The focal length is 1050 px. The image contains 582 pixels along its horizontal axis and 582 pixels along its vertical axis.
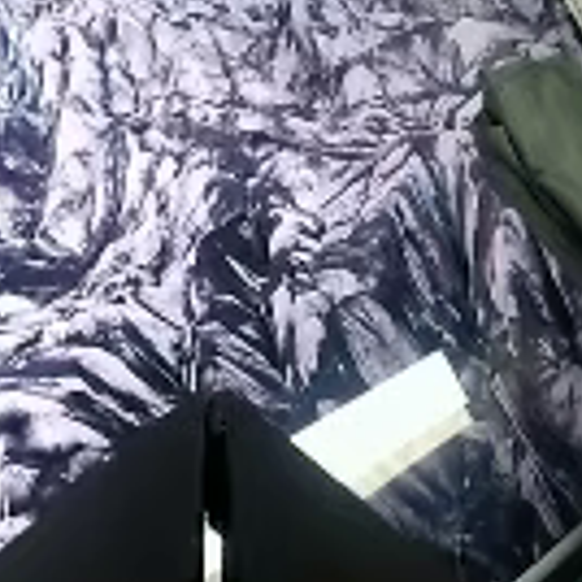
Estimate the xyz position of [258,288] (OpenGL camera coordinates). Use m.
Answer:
(-0.023, 0.002, -0.737)

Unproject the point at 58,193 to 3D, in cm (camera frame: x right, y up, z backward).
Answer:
(-15.2, 6.4, -67.1)

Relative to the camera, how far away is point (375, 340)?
784 mm

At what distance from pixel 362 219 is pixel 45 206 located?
0.869 feet

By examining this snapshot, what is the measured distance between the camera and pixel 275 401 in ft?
2.34

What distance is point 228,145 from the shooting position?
768mm

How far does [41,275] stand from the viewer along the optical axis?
64.3cm

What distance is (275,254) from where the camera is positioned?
75.8 cm

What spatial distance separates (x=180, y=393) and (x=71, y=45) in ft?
0.85

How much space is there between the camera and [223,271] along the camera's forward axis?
2.382 ft

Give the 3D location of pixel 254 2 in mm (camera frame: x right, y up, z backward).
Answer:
(-29, 234, -838)

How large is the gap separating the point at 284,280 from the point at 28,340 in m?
0.21

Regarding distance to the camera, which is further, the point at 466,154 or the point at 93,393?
the point at 466,154

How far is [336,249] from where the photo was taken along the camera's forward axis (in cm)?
79.3

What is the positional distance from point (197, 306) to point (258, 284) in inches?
2.18

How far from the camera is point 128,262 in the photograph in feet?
2.24

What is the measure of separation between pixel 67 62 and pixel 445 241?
0.34 meters

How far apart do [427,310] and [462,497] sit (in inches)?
5.64

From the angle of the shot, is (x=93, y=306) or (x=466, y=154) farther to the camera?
(x=466, y=154)

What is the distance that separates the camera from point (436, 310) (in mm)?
830
